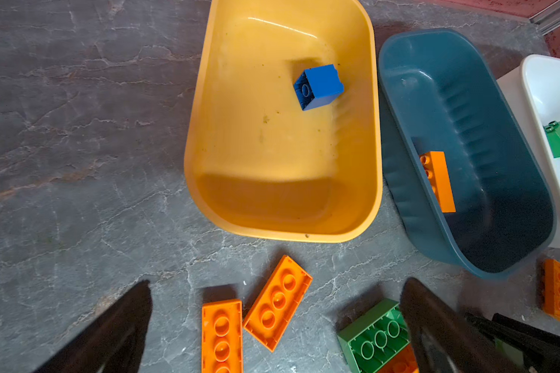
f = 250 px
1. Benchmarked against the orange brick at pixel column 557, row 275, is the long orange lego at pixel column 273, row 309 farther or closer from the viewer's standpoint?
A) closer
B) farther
A
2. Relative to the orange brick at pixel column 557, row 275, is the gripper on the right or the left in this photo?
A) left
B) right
A
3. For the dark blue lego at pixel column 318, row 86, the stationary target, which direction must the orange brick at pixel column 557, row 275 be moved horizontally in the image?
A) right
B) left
B
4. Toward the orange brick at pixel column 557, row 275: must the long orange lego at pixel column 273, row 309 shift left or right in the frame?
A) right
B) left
A
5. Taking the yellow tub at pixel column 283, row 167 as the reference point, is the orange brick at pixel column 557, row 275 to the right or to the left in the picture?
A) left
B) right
B
